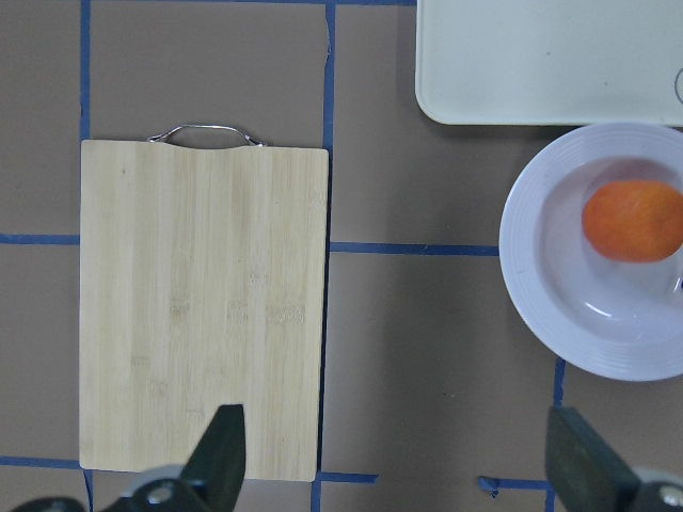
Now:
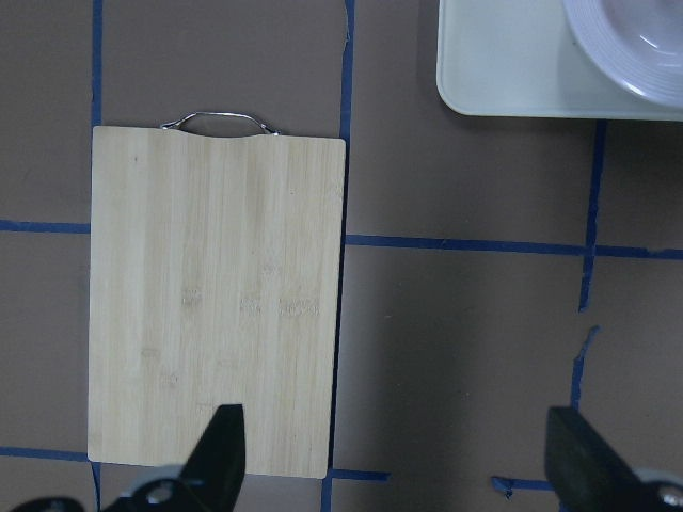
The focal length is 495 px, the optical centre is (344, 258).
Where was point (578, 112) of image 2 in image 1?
[554, 119]
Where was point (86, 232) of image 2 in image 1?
[76, 243]
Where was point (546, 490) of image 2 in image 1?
[532, 489]
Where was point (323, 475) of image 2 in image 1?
[312, 478]
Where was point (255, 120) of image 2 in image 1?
[240, 131]
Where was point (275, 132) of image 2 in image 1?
[260, 144]
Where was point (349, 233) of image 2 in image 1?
[333, 240]
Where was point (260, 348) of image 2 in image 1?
[248, 354]
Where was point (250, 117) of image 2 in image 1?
[235, 129]
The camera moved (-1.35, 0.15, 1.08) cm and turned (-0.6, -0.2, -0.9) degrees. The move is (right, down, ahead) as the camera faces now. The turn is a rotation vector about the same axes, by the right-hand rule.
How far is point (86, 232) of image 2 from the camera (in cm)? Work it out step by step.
Match in image 1: (76, 243)
Lens distortion: small
Corrected for the turn = (76, 243) rotated by (0.6, 0.2, 0.9) degrees = (78, 234)
Parallax in x = 78 - 86 = -8 px, too small to triangulate
Depth by eye ≈ 48.9 cm
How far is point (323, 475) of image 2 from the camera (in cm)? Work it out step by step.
Match in image 1: (312, 478)
Lens distortion: small
Corrected for the turn = (312, 478) rotated by (0.6, 0.2, 0.9) degrees = (310, 471)
Parallax in x = 310 - 323 = -13 px
Pixels from centre = 310 - 344 = -34 px
Depth = (focal length × move right - pixels from centre × move ahead) / parallax = (495 × (-1.35) - (-34) × 1.08) / (-13) = (-668.25 - (-36.72)) / (-13) = -631.53 / (-13) = 48.6 cm
